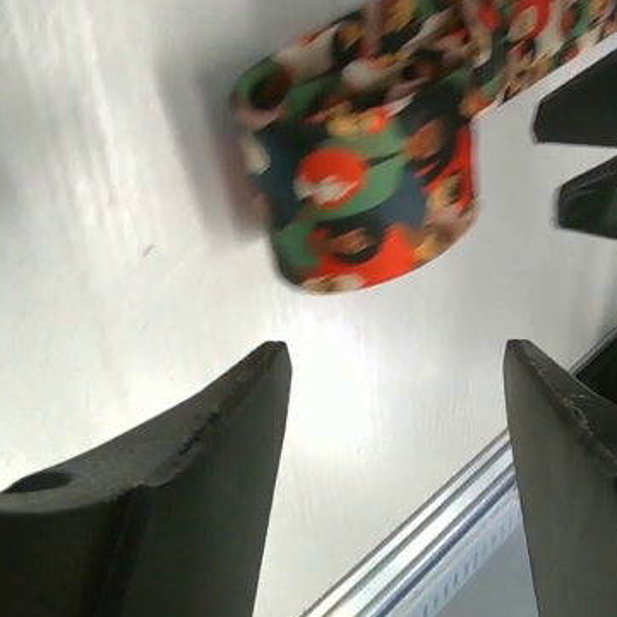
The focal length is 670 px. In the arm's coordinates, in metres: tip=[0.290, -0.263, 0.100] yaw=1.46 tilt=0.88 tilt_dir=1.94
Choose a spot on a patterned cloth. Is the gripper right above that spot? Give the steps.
Patterned cloth: pixel (359, 112)
Where the gripper would land: (181, 232)
Offset right in the image ~ 0.035 m
Offset up in the image ~ 0.037 m
Image right, in the arm's axes = (cos(yaw), sin(yaw)) = (cos(1.46), sin(1.46)) = (0.111, 0.994)
Image up, in the arm's axes = (-sin(yaw), cos(yaw)) = (-0.994, 0.111)
Move = offset right * image right + offset up * image up = 0.035 * (0.111, 0.994) + 0.037 * (-0.994, 0.111) = (-0.033, 0.039) m
Target = tip + move = (0.290, -0.263) + (-0.033, 0.039) = (0.257, -0.224) m
Distance to move = sqrt((-0.033)**2 + 0.039**2) = 0.051 m
Lined up (within 0.02 m)? 0.051 >= 0.02, so no
